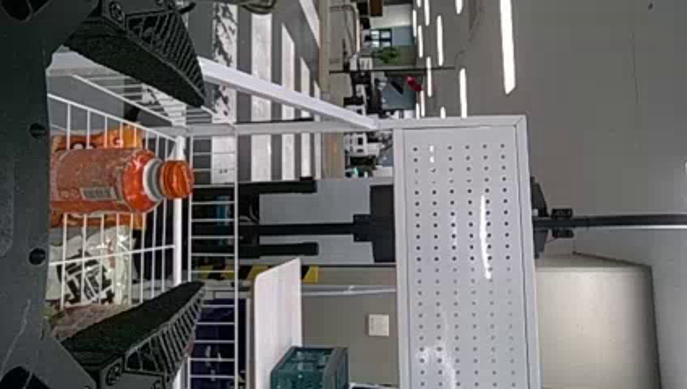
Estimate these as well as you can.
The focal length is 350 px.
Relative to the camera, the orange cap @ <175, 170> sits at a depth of 0.332 m.
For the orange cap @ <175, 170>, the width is 0.032 m.
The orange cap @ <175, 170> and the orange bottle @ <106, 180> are 0.060 m apart.
